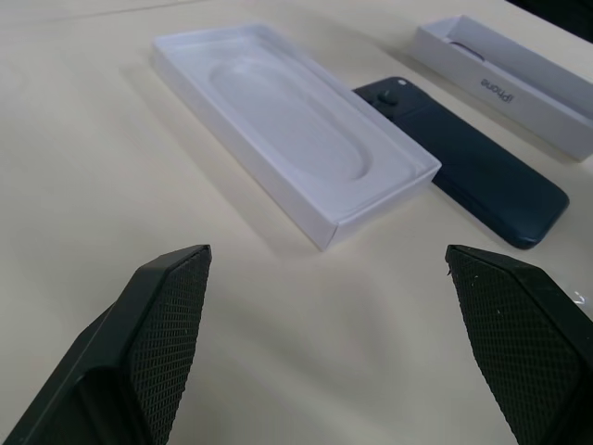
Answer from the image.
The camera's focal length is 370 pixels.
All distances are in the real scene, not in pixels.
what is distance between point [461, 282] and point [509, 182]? about 17.2 cm
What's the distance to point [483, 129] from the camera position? about 28.4 cm
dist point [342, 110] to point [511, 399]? about 19.6 cm
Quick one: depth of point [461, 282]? about 9.5 cm
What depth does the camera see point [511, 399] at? about 7.1 cm
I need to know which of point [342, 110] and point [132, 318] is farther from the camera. point [342, 110]
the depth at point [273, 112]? about 23.0 cm
